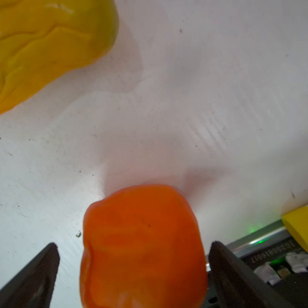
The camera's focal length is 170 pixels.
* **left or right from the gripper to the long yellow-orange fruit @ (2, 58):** left
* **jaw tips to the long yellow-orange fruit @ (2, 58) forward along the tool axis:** 2.7 cm
